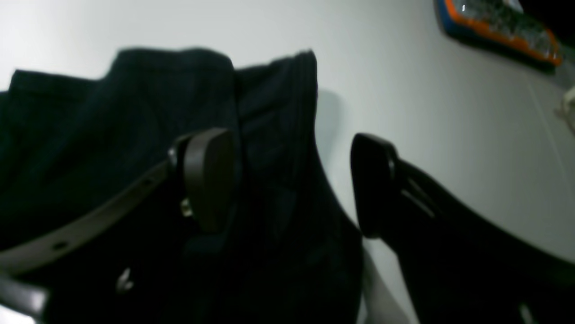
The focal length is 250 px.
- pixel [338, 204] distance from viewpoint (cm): 20
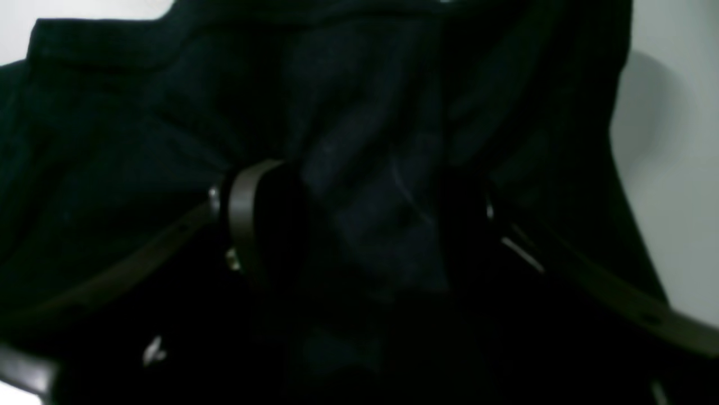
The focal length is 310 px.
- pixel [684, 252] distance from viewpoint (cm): 12
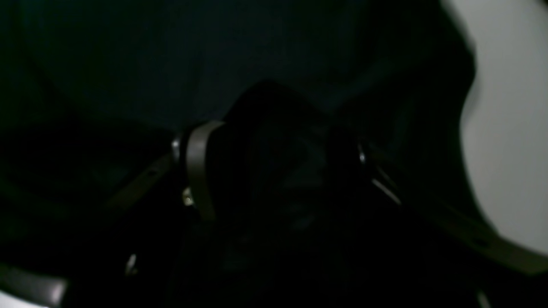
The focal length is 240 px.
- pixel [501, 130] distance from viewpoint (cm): 19
